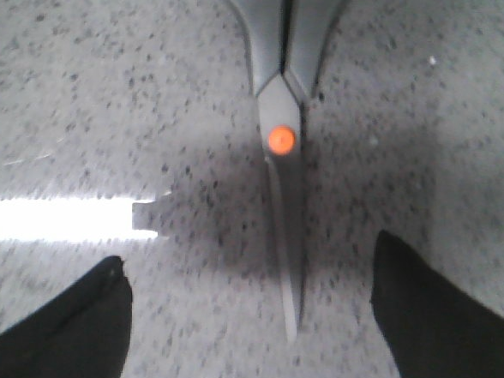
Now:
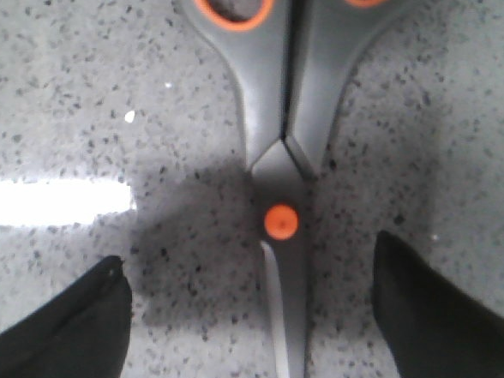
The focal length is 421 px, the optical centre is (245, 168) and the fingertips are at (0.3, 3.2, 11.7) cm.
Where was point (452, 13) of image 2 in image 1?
out of view
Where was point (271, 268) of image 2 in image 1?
[273, 179]
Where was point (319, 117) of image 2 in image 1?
[309, 54]
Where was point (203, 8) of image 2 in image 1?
out of view
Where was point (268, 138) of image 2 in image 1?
[270, 71]
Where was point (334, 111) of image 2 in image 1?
[321, 51]
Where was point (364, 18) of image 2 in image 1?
out of view
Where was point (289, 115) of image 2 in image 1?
[286, 53]
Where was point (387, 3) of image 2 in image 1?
out of view
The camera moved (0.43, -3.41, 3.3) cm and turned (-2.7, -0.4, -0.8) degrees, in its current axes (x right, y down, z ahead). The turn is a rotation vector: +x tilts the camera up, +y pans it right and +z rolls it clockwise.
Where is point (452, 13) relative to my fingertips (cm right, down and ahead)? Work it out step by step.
Same point in image 1: out of view, so can't triangulate
Estimated depth ≈ 12.4 cm
Right of the camera = (x - centre x) × depth / focal length = (452 - 245) × 12.4 / 421 = 6.1 cm
Down from the camera = (y - centre y) × depth / focal length = (13 - 168) × 12.4 / 421 = -4.6 cm
From the fingertips = (right, down, depth) - fingertips = (6.1, -4.6, 12.4) - (0.3, 3.2, 11.7) = (5.8, -7.8, 0.7) cm
Between the fingers? no
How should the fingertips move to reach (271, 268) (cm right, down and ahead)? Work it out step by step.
Same point in image 1: (273, 179)
Lens distortion: small
Without the rotation = (273, 179) rotated by (2.7, 0.4, 0.8) degrees = (276, 160)
Parallax in y = 160 - 268 = -108 px
Pixels from centre = 160 - 168 = -8 px
Depth = (focal length × move down - pixels from centre × move ahead) / parallax = (421 × (-3.41) - (-8) × 3.3) / (-108) = (-1435.61 - (-26.4)) / (-108) = -1409.21 / (-108) = 13.0 cm
Right of the camera = (x - centre x) × depth / focal length = (271 - 245) × 13.0 / 421 = 0.8 cm
Down from the camera = (y - centre y) × depth / focal length = (268 - 168) × 13.0 / 421 = 3.1 cm
From the fingertips = (right, down, depth) - fingertips = (0.8, 3.1, 13.0) - (0.3, 3.2, 11.7) = (0.5, -0.1, 1.3) cm
Between the fingers? maybe
